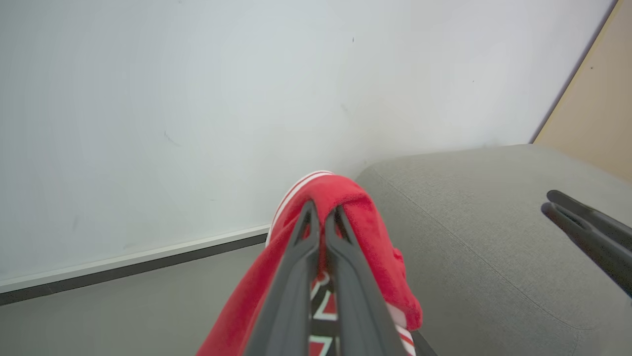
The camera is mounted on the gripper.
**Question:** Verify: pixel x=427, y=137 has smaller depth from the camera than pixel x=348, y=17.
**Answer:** nope

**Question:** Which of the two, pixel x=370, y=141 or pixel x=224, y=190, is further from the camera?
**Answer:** pixel x=370, y=141

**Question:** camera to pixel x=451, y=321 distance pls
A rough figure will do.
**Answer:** 17 in

